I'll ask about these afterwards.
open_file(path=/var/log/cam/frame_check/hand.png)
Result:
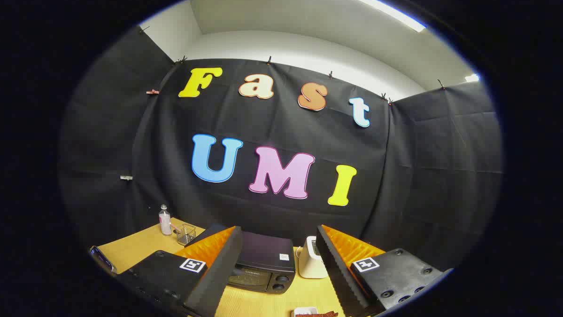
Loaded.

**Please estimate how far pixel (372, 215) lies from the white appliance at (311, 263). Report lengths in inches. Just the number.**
30.7

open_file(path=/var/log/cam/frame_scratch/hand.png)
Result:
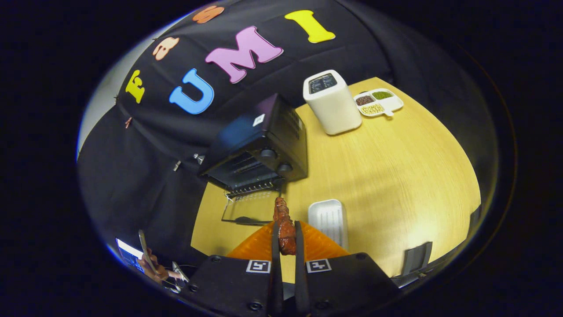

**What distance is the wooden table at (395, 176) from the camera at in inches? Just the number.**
9.3

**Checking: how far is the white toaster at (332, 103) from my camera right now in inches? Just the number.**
11.9

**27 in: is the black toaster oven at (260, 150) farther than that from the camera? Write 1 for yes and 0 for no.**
0

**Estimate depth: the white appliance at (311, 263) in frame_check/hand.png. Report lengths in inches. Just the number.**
16.2

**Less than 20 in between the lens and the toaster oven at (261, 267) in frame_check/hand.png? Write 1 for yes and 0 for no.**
1

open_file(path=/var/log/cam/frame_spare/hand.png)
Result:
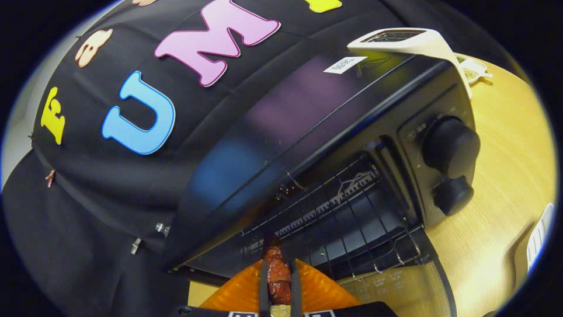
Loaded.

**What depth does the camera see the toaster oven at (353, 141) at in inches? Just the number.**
3.0

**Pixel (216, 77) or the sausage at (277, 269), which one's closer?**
sausage at (277, 269)

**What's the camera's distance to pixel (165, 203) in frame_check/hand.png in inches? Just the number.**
28.6

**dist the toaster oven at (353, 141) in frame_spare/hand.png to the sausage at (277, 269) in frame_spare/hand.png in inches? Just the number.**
4.0

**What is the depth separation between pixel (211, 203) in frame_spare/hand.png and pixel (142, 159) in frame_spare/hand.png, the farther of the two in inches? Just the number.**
17.8

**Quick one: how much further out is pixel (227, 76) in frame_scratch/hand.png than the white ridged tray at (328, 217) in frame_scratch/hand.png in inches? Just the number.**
12.8

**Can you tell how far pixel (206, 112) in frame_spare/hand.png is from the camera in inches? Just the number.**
22.5

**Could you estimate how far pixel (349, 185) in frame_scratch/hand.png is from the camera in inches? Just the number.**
11.7

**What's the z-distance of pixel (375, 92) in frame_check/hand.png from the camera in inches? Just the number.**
45.6

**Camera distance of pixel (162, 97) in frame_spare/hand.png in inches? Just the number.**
20.5

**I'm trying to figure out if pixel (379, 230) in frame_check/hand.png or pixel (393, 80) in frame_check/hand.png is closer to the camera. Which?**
pixel (379, 230) in frame_check/hand.png

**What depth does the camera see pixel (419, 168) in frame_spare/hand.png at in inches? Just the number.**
3.5

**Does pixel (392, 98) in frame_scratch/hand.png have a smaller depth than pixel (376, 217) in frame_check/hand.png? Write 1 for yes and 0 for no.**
1

